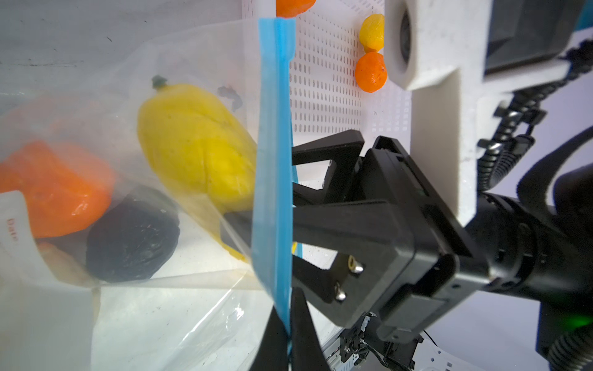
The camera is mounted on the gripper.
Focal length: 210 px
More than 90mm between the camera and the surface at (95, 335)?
yep
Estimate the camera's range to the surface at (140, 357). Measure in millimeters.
about 215mm
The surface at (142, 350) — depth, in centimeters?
about 21.5cm
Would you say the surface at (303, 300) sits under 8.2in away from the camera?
yep
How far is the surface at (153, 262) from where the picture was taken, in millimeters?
about 210mm
